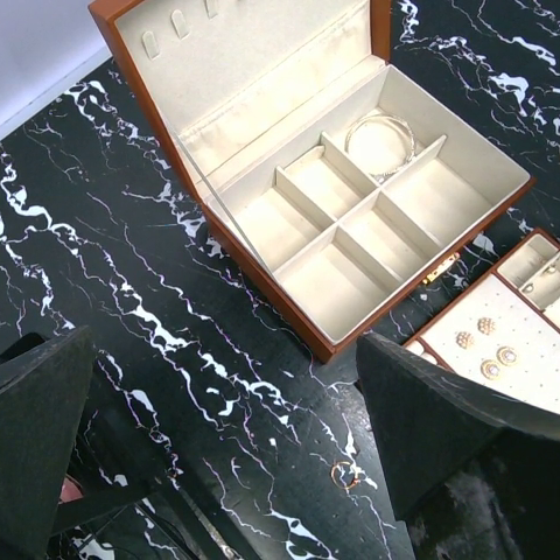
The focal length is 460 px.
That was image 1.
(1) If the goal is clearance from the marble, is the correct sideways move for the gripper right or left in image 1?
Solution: Right.
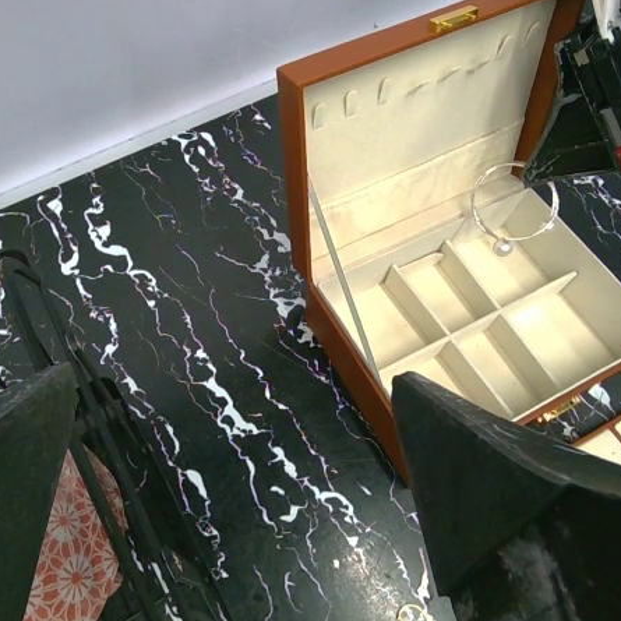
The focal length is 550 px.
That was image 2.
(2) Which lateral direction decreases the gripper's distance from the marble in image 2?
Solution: Left.
